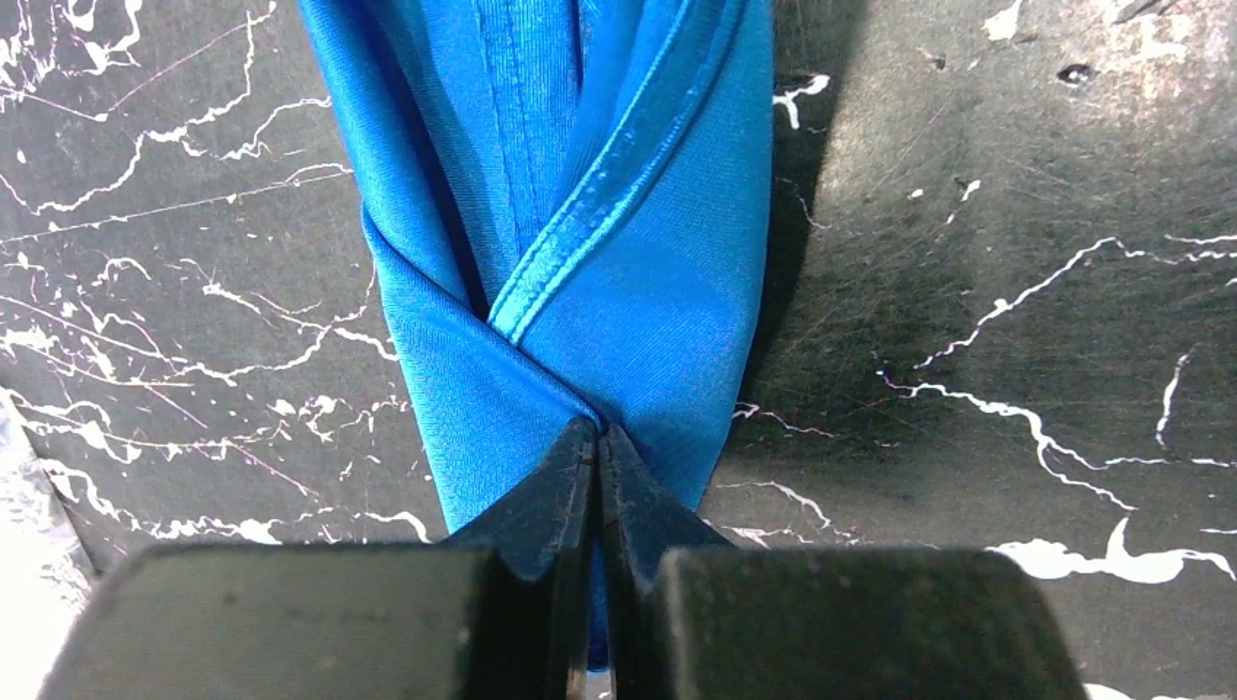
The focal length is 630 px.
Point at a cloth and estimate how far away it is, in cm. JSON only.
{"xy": [556, 123], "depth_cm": 13.1}
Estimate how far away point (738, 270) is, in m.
0.121
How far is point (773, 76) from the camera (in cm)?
11.5
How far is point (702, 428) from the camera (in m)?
0.134
